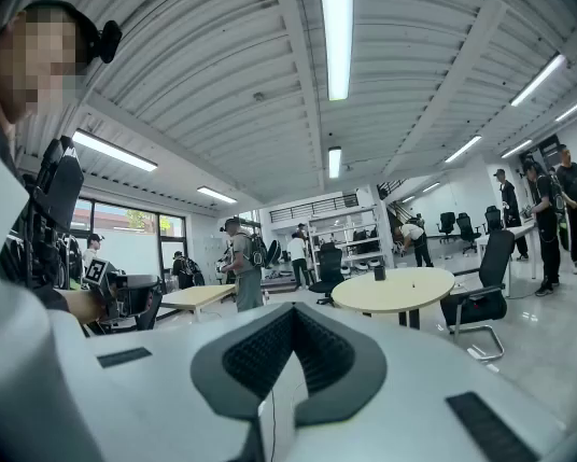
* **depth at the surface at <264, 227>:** 6.35 metres
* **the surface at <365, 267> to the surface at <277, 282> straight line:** 2.53 metres
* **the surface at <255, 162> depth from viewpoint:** 2.95 metres
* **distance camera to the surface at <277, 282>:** 4.70 metres
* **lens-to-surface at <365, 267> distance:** 4.09 metres
